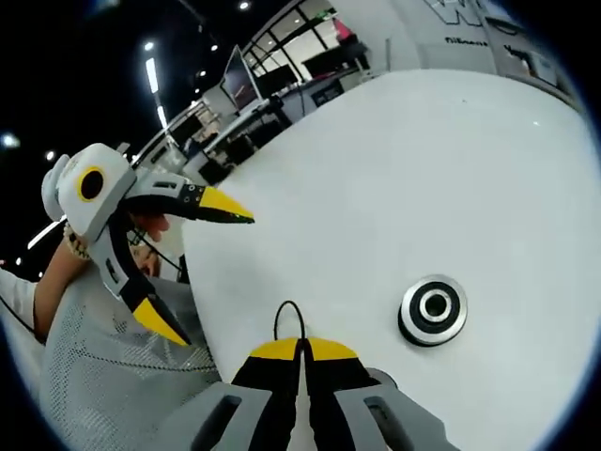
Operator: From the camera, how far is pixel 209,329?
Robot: It's roughly 18.5 cm from the lens.
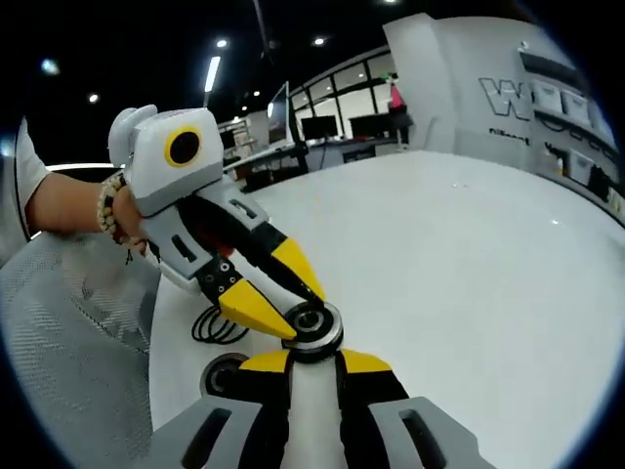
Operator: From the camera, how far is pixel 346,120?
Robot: It's roughly 332.5 cm from the lens.
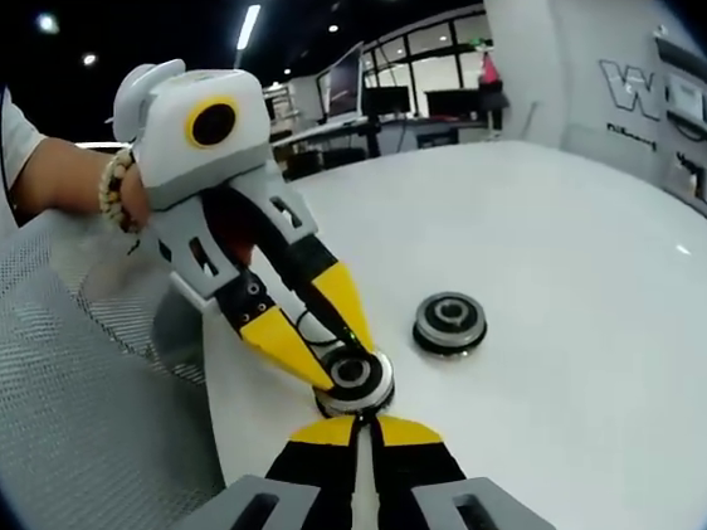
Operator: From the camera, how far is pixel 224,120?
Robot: It's roughly 10.2 cm from the lens.
